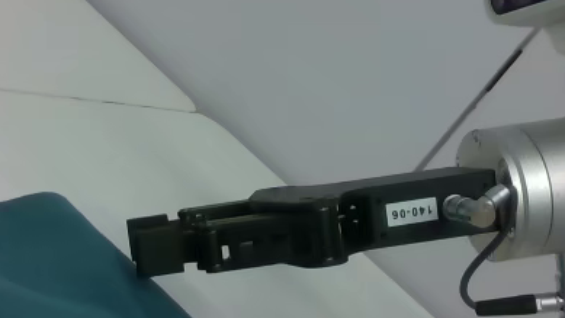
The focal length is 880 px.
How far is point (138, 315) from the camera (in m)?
0.396
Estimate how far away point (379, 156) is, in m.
0.784
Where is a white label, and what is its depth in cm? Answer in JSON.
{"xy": [419, 209], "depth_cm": 39.7}
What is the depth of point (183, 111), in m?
0.803
